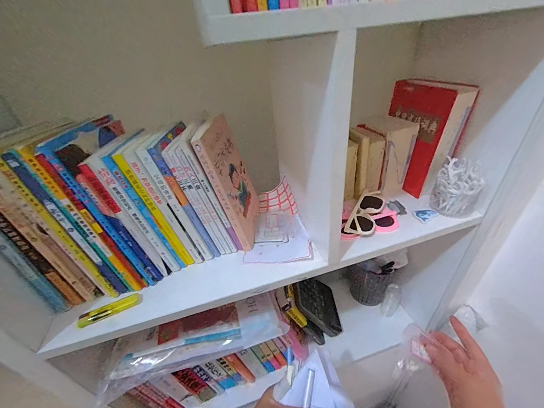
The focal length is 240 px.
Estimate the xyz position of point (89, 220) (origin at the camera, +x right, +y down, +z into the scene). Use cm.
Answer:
(-23.4, 2.1, 30.5)

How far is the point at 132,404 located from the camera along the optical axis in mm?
475

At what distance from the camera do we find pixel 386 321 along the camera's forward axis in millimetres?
712

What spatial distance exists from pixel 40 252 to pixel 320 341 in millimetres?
659

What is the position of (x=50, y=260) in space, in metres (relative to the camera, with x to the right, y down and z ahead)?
(-0.296, 0.076, 0.318)

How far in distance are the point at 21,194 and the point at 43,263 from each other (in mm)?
106

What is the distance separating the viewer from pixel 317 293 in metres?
0.707

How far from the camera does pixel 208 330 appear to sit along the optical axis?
1.454 feet

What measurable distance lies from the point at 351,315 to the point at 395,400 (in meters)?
0.467

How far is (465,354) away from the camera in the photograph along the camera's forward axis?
0.347m

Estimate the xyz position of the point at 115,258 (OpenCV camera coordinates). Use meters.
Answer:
(-0.224, 0.078, 0.339)

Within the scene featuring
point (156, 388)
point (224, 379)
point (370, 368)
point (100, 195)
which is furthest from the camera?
point (370, 368)

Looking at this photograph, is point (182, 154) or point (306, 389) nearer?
point (182, 154)

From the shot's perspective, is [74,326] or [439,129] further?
[439,129]

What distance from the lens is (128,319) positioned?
33.6 centimetres

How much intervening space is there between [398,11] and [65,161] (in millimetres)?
423

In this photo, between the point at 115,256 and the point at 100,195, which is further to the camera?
the point at 115,256

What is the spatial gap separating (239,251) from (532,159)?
497 mm

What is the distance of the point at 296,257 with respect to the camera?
0.397 metres

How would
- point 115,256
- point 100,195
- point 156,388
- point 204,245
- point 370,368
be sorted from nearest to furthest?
point 100,195
point 115,256
point 204,245
point 156,388
point 370,368

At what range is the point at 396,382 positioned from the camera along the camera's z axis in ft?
2.995

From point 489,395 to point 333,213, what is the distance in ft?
0.986

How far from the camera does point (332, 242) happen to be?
34.9 centimetres
